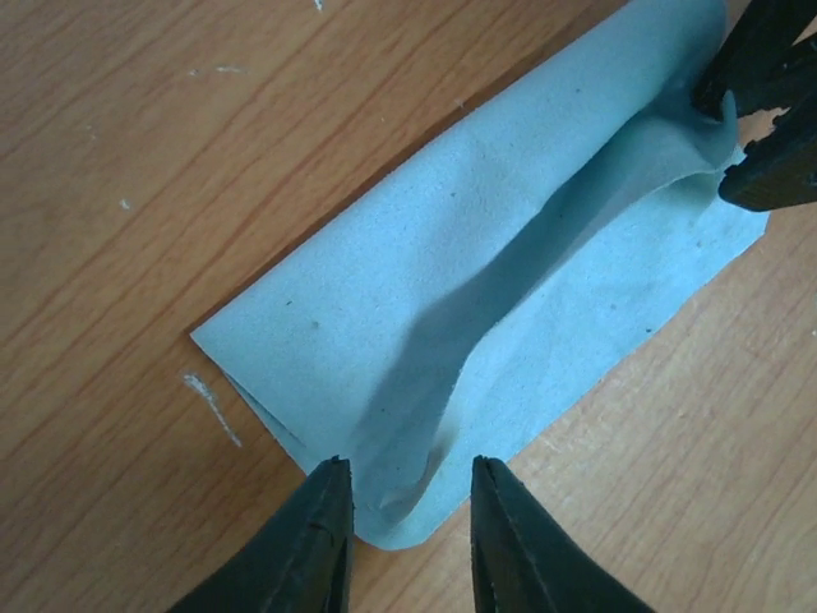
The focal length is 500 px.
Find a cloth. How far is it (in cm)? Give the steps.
Location: (511, 319)
Edges: (287, 453), (731, 97)
Size in the image = sqrt((731 - 287)^2 + (453 - 97)^2) = 569 px
True size: about 13.0 cm
Distance = focal length * true size / size in the image = 500 * 13.0 / 569 = 11.4 cm
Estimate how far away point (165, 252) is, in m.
0.105
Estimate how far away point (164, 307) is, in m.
0.105
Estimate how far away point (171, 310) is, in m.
0.105
